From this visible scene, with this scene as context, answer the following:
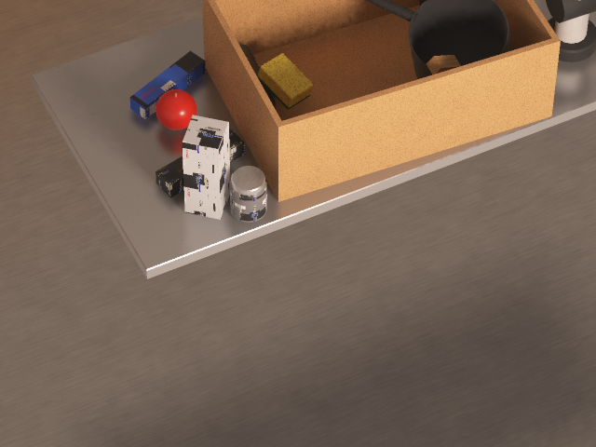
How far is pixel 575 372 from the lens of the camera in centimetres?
581.8

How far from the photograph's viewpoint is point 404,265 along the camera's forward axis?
19.711ft

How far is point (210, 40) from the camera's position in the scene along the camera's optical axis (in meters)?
5.366

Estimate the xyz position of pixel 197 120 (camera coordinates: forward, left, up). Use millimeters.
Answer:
(5099, 192, 197)

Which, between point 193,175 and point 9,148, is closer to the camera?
point 193,175

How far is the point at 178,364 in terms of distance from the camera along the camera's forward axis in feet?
19.113

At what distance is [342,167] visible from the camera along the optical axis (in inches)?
206.41

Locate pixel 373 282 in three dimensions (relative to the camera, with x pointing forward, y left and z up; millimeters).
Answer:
(5976, -171, -133)

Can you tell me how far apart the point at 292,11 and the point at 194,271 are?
802 mm

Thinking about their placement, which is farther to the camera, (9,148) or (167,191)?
(9,148)

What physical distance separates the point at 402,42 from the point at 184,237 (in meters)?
0.685

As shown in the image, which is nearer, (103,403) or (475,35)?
(475,35)

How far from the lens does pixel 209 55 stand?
17.774ft

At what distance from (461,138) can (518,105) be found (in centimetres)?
13.1

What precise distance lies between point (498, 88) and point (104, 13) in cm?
154.8

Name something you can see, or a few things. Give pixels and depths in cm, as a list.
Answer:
- sponge (285,81): 533.2 cm
- jar (248,194): 514.1 cm

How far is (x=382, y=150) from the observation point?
5.255 meters

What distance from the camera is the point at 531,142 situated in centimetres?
624.9
